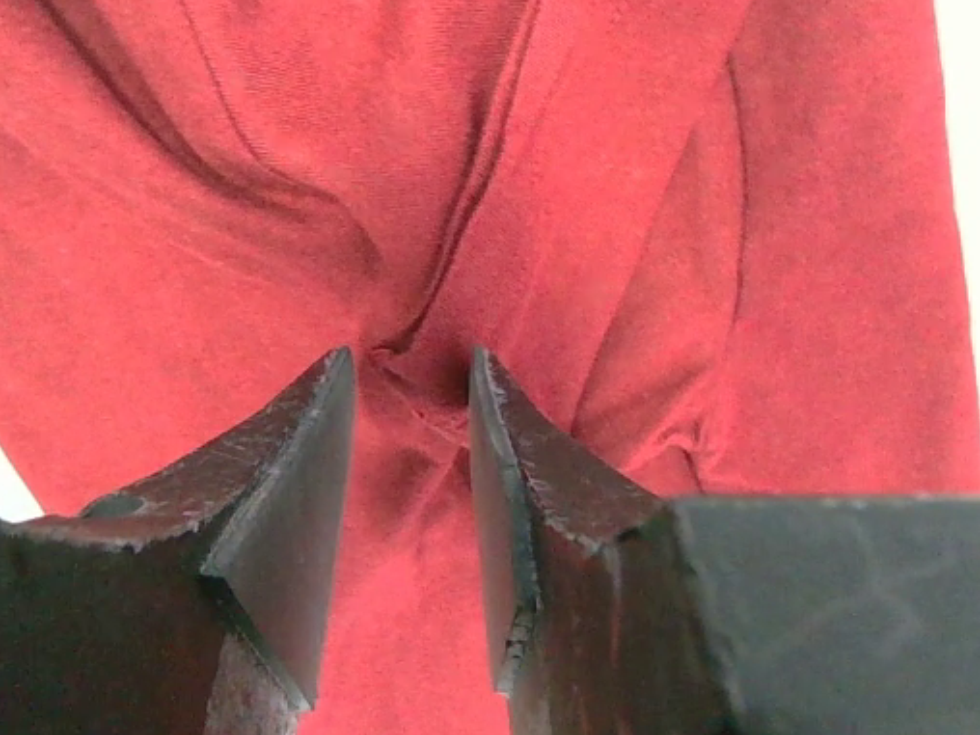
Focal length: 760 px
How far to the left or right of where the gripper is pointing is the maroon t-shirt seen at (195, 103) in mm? 44 left
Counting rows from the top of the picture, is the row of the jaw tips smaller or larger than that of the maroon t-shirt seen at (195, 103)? larger
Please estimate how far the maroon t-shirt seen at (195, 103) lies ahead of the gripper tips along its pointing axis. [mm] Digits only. 43
